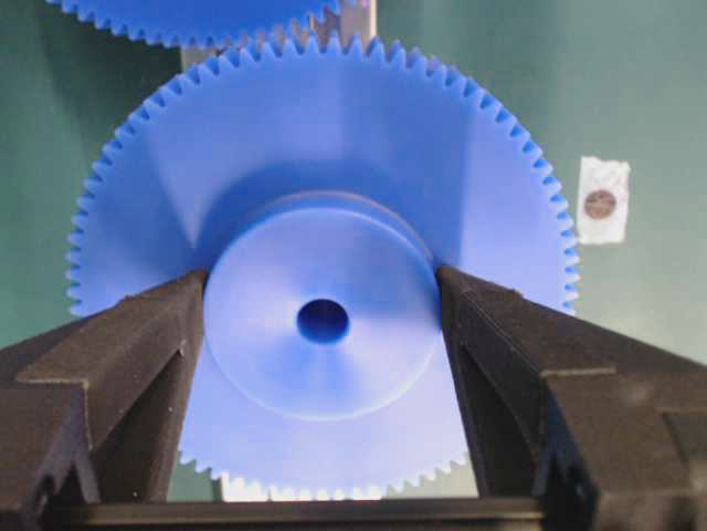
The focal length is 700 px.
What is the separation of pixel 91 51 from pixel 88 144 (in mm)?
32

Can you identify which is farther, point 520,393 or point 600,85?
point 600,85

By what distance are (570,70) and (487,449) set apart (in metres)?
0.159

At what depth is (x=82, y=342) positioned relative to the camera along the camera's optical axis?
0.112 meters

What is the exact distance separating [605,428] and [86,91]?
21.5 centimetres

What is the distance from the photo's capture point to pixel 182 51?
0.719ft

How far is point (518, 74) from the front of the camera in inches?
9.42

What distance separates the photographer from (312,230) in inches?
6.16

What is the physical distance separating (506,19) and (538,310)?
0.140 meters

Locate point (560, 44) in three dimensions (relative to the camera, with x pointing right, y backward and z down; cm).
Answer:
(7.4, -23.5, -7.2)

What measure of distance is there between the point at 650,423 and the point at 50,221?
23.2cm

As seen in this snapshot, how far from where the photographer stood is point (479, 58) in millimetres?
237

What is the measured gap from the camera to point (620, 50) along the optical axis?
0.236 meters

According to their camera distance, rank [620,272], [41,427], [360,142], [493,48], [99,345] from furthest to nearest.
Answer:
[620,272] → [493,48] → [360,142] → [99,345] → [41,427]

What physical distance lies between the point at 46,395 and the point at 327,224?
0.252 ft

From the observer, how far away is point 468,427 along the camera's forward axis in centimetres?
13.2

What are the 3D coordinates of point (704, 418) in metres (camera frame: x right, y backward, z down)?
(0.043, -0.082, 0.019)

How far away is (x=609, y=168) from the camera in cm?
25.1

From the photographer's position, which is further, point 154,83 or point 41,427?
point 154,83

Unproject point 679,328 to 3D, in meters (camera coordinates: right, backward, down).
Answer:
(0.133, -0.275, 0.026)

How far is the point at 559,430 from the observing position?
8.4 cm

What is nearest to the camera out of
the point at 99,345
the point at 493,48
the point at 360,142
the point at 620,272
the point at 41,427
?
the point at 41,427

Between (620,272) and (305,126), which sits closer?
(305,126)
